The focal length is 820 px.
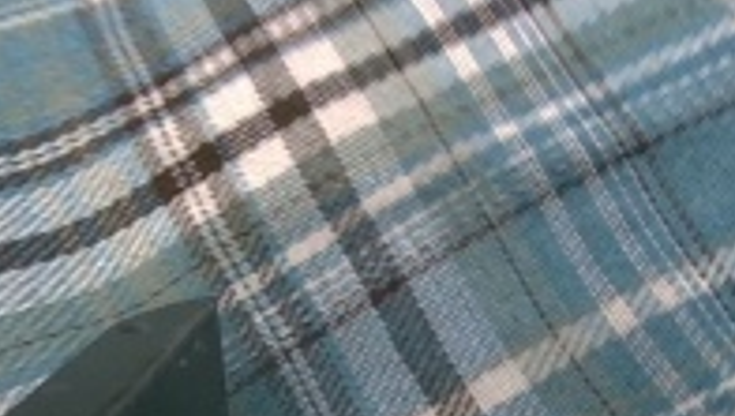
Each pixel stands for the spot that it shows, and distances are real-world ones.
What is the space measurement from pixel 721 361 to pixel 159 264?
66 millimetres

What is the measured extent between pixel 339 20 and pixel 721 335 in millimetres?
62

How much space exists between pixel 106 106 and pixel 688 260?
3.02 inches

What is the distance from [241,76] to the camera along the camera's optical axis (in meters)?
0.11

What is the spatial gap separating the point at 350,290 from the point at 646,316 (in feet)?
0.11

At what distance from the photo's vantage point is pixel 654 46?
0.322ft

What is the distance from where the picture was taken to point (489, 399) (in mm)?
89

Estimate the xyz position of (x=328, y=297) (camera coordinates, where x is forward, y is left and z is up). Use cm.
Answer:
(9.7, 0.4, -1.1)

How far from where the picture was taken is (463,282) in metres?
0.09

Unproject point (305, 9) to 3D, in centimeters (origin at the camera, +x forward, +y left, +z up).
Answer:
(11.3, 0.8, 2.6)

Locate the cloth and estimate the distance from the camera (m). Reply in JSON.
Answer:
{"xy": [346, 178], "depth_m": 0.101}

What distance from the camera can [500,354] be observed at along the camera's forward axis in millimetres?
90

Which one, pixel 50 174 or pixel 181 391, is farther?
pixel 50 174

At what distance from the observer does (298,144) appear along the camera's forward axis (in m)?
0.10

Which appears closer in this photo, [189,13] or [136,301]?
[136,301]

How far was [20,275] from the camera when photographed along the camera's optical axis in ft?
0.34

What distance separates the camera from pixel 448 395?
0.296 feet
